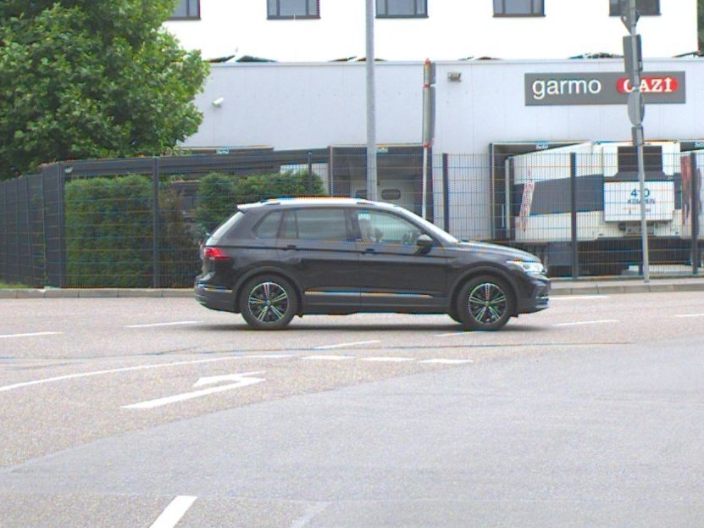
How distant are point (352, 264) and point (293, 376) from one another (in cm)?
803

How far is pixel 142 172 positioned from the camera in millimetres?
56406

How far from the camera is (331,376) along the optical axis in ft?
91.9

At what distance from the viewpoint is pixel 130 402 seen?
2448 cm

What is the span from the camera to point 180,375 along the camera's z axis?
27.8 meters

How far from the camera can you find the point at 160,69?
6221 cm

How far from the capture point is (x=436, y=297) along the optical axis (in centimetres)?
3598

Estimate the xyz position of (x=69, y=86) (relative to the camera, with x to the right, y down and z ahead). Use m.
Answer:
(-5.97, -3.70, 61.32)

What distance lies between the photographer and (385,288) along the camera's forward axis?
35922mm

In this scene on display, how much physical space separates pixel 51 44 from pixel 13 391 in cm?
3729

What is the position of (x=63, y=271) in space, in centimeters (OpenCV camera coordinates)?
(-511, 14, 5142)

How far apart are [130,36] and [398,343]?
2986cm

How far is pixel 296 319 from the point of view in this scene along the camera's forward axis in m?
35.9

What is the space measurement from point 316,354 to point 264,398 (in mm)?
6983

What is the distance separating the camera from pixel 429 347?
109 ft

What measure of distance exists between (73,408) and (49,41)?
128ft

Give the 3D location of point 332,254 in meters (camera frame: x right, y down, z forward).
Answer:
(-0.24, -0.11, 35.91)
